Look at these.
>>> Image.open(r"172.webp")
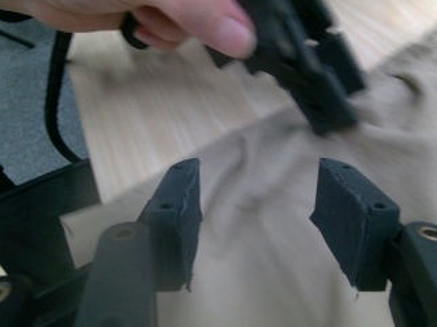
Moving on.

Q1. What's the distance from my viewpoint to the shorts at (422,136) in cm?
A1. approximately 17.4 cm

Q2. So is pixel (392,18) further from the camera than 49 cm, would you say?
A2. nope

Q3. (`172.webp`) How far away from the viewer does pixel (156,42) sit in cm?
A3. approximately 18.6 cm

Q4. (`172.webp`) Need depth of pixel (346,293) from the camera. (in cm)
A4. approximately 13.9 cm

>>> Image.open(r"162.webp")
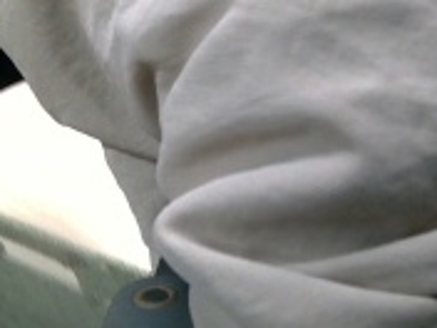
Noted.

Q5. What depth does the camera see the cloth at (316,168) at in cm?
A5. approximately 6.3 cm

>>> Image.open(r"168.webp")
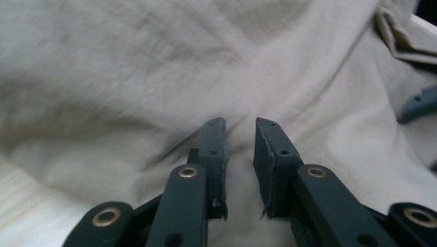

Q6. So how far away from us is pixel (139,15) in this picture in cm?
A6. approximately 11.2 cm

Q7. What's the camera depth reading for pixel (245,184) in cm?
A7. approximately 9.4 cm

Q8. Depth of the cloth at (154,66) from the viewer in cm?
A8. approximately 11.1 cm

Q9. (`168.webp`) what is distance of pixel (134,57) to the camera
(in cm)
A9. approximately 10.8 cm

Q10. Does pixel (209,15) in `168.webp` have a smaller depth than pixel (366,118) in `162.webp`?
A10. nope

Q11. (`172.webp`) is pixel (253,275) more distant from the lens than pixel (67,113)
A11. nope

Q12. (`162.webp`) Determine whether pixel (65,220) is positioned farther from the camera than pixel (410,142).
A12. yep

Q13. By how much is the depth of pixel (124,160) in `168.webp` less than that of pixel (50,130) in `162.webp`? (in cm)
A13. 60.5 cm

